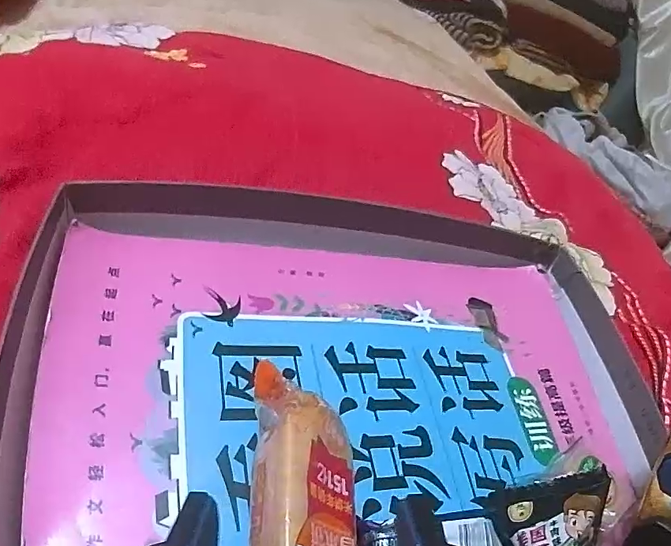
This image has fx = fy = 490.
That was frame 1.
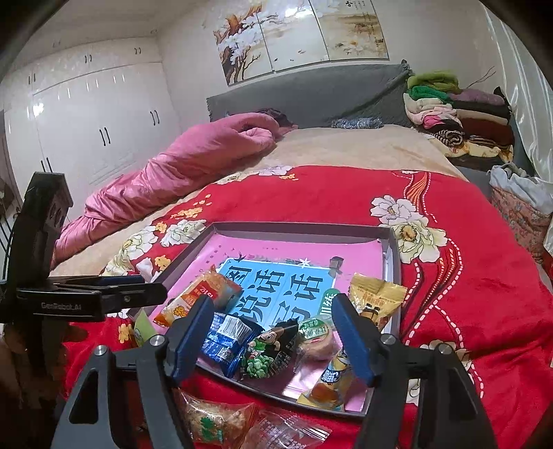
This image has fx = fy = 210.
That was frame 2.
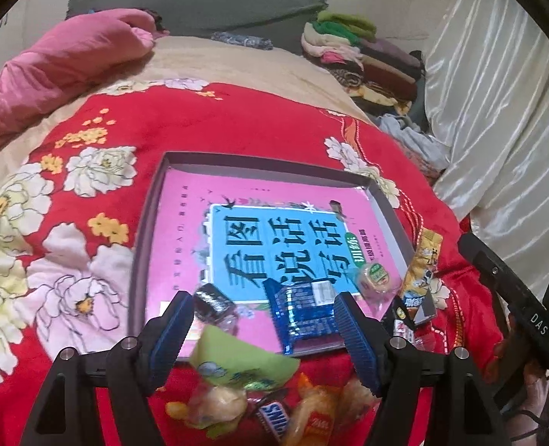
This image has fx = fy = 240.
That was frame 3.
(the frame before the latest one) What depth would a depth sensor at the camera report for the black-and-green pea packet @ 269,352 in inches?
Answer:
6.1 inches.
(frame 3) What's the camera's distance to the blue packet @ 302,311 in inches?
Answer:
7.1 inches.
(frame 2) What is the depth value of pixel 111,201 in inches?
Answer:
24.9 inches.
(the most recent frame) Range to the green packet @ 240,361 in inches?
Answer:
5.0 inches.
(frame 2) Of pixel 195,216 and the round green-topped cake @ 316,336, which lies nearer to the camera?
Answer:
The round green-topped cake @ 316,336.
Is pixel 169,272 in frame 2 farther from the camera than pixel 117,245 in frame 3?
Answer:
Yes.
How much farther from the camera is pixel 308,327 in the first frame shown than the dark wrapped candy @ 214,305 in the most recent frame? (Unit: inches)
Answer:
2.3 inches.
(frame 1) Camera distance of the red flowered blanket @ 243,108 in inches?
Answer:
14.9 inches.
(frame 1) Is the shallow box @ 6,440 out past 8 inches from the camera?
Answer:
No.
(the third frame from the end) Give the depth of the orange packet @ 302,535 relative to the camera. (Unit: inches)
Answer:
4.4 inches.
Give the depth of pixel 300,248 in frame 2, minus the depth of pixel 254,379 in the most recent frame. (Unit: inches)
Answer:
6.6 inches.
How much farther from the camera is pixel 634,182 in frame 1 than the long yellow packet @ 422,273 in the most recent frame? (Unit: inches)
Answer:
40.3 inches.
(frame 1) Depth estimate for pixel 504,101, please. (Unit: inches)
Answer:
28.4 inches.
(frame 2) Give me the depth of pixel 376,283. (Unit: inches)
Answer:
5.2 inches.
